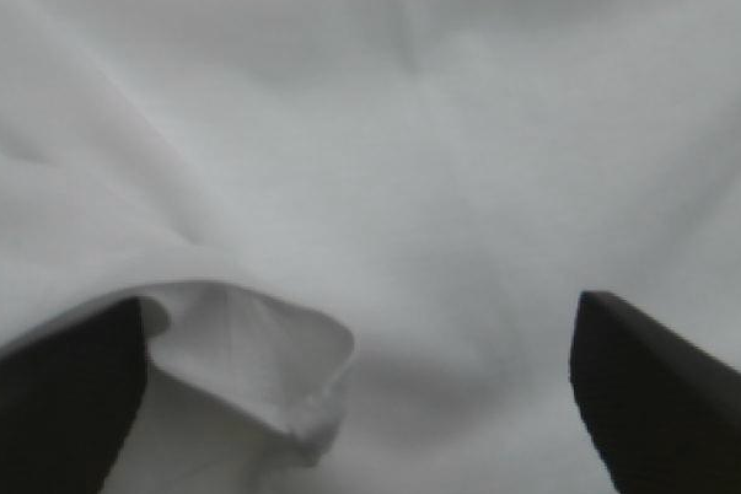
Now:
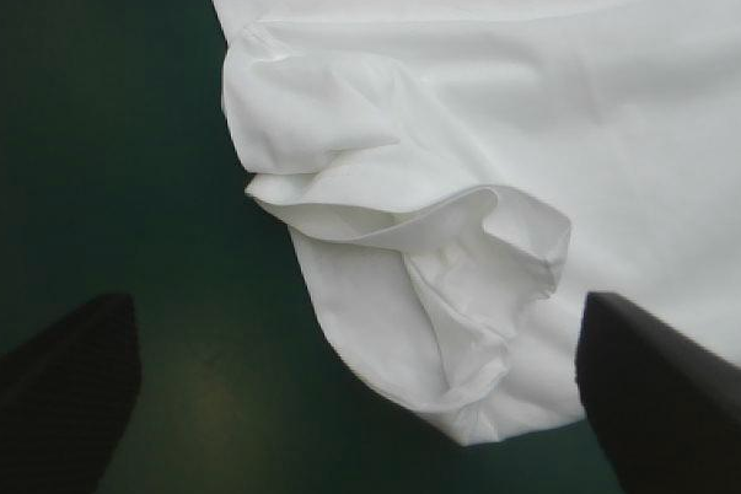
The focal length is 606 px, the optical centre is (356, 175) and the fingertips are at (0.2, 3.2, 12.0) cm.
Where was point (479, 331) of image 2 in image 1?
out of view
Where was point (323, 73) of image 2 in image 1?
out of view
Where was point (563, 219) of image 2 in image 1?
[339, 334]
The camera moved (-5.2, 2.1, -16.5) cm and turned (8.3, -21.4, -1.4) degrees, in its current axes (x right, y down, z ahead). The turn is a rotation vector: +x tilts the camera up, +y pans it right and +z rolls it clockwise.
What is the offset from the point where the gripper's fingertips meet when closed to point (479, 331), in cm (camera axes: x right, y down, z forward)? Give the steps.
In image 1: out of view, so can't triangulate
Depth by eye ≈ 27.1 cm
Right of the camera = (x - centre x) · depth / focal length = (479 - 356) · 27.1 / 606 = 5.5 cm
Down from the camera = (y - centre y) · depth / focal length = (331 - 175) · 27.1 / 606 = 7.0 cm
Offset = (right, down, depth) - fingertips = (5.5, 7.0, 27.1) - (0.2, 3.2, 12.0) = (5.3, 3.8, 15.1) cm
Between the fingers? no
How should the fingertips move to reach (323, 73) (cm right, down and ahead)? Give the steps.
In image 1: out of view, so can't triangulate
Depth by eye ≈ 29.1 cm
Right of the camera = (x - centre x) · depth / focal length = (323 - 356) · 29.1 / 606 = -1.6 cm
Down from the camera = (y - centre y) · depth / focal length = (73 - 175) · 29.1 / 606 = -4.9 cm
Offset = (right, down, depth) - fingertips = (-1.6, -4.9, 29.1) - (0.2, 3.2, 12.0) = (-1.8, -8.1, 17.1) cm
Between the fingers? no
